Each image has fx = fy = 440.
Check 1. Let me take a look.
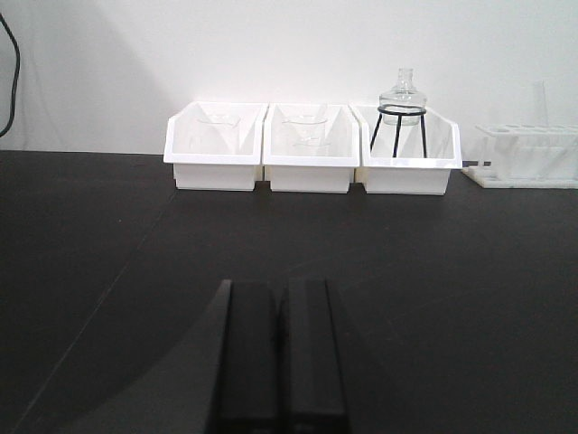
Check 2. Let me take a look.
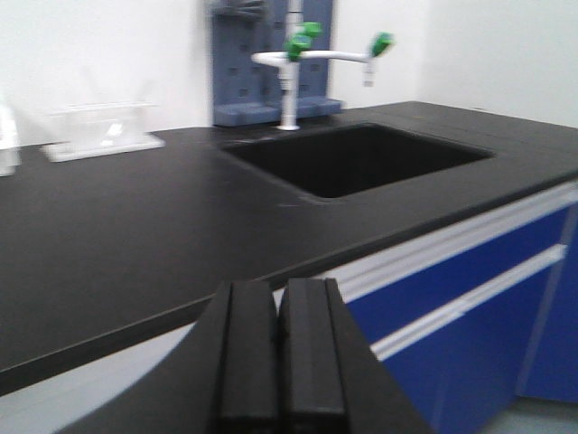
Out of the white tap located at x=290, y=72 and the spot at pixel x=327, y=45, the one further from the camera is the spot at pixel x=327, y=45.
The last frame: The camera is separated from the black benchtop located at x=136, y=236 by 560 mm.
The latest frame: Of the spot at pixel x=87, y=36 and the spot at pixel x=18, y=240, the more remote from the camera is the spot at pixel x=87, y=36.
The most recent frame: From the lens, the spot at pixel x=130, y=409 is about 70 mm away.
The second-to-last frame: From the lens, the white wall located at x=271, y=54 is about 831 mm away.
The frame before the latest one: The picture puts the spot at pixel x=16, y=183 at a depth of 731 mm.
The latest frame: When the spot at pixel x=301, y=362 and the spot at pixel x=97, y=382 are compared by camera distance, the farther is the spot at pixel x=97, y=382.
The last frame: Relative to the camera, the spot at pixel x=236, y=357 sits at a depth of 88 mm.
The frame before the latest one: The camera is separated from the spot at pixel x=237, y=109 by 852 mm.
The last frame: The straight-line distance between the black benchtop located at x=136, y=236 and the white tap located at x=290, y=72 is 527 mm.
